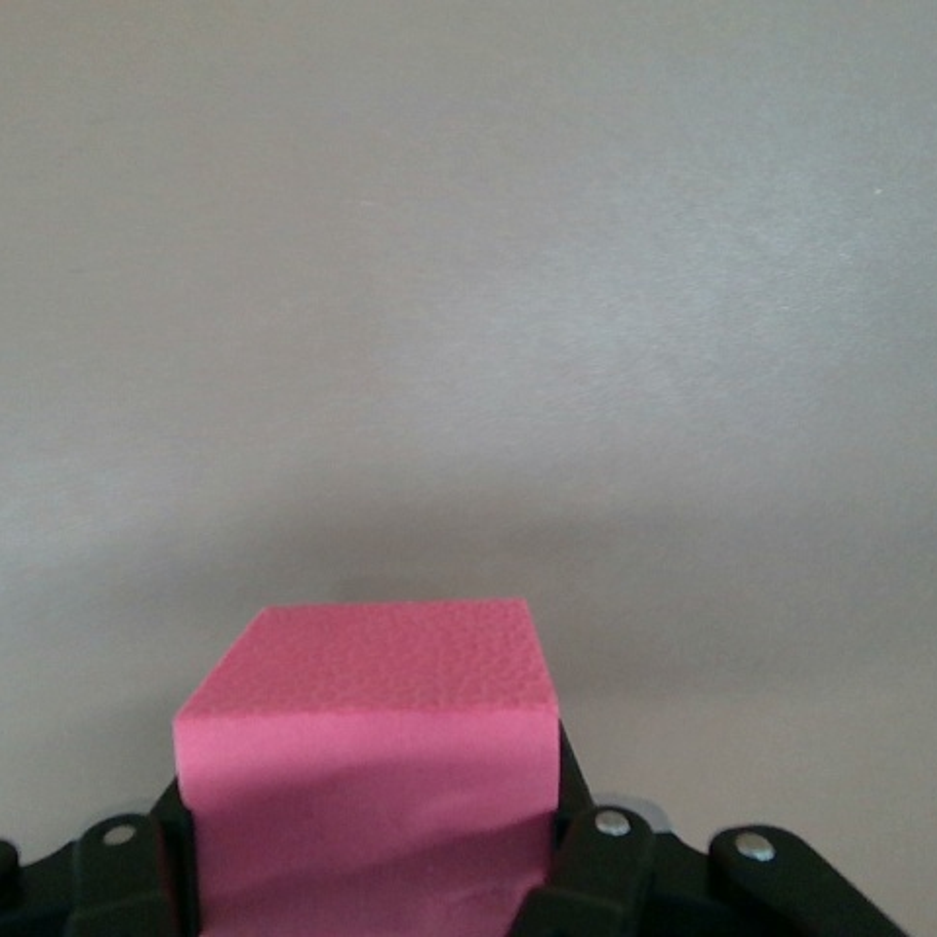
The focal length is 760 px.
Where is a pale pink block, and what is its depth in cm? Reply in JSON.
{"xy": [366, 746], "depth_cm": 11.4}
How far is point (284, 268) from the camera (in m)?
0.25
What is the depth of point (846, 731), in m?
0.24
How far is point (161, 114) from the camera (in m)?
0.25
